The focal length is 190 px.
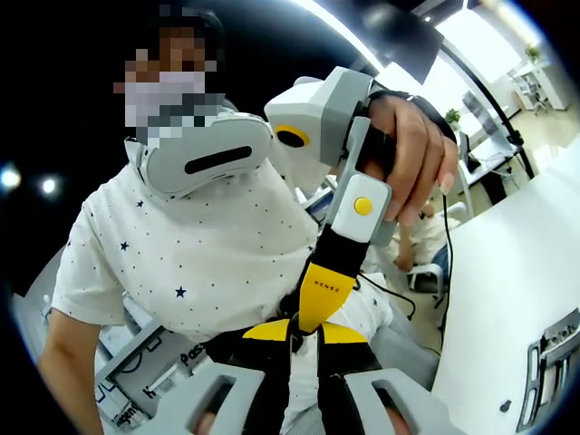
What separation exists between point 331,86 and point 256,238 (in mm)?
178

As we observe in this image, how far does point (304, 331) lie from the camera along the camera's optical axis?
0.109 m

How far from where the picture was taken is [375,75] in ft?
9.721

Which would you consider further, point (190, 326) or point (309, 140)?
point (190, 326)

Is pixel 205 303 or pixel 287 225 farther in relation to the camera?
pixel 287 225

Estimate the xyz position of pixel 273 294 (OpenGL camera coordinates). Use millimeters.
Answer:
(-29, -72, -206)

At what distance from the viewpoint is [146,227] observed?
0.173 metres

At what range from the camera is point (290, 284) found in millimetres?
220

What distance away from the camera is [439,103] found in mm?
2403

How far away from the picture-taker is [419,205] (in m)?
0.099

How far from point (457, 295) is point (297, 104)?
0.495 metres

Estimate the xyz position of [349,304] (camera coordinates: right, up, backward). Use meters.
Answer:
(0.072, -0.106, -0.255)

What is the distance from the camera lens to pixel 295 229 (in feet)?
0.851

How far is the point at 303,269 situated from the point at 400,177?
0.583 feet

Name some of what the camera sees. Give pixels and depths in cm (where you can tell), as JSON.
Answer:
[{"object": "yellow button", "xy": [362, 206], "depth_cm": 7.9}, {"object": "white box", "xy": [170, 376]}]

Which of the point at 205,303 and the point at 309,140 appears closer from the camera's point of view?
the point at 309,140

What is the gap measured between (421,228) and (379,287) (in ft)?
2.683

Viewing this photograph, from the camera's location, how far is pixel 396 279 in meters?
0.979
